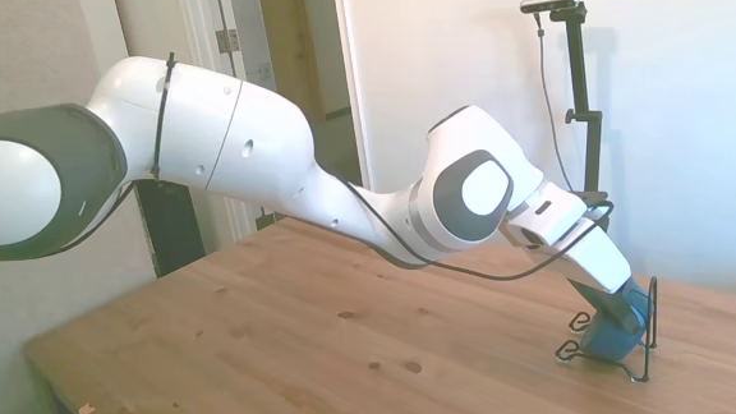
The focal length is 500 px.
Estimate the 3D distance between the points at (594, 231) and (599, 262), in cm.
3.2
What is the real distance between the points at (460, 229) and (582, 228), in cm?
13.5
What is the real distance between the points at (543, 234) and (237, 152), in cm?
32.5
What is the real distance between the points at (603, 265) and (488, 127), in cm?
19.2
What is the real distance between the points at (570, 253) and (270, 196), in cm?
31.4
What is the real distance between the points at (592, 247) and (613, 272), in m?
0.033
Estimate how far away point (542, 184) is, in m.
0.586
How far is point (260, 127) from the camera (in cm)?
43.3
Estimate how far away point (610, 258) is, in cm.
52.4
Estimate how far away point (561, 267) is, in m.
0.612
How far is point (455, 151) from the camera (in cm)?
55.8
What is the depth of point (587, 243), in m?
0.527
